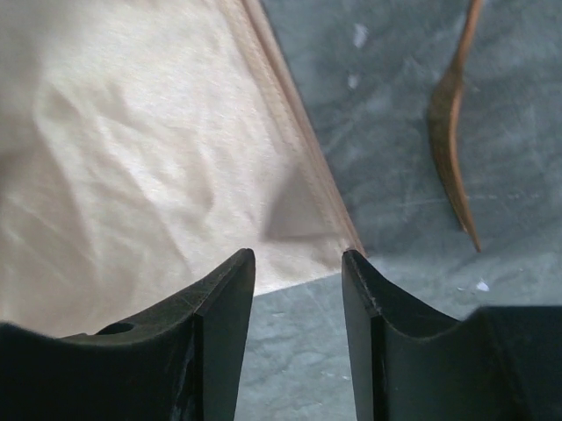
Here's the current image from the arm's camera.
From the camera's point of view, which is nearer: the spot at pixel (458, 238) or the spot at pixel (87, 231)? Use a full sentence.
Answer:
Depth-wise, of the spot at pixel (458, 238) and the spot at pixel (87, 231), the nearer is the spot at pixel (458, 238).
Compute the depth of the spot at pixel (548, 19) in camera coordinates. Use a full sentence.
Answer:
The camera is separated from the spot at pixel (548, 19) by 107 millimetres.
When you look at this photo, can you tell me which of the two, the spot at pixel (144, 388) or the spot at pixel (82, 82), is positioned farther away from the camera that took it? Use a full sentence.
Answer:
Of the spot at pixel (144, 388) and the spot at pixel (82, 82), the one sitting further away is the spot at pixel (82, 82).
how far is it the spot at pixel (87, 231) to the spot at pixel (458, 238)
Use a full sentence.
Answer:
The distance from the spot at pixel (87, 231) to the spot at pixel (458, 238) is 171 millimetres.
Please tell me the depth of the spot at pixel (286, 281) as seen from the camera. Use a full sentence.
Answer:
Seen from the camera, the spot at pixel (286, 281) lies at a depth of 170 millimetres.
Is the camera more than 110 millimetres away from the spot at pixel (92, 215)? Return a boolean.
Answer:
true
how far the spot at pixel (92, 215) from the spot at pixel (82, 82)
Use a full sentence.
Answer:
Going straight from the spot at pixel (92, 215) to the spot at pixel (82, 82) covers 61 millimetres.
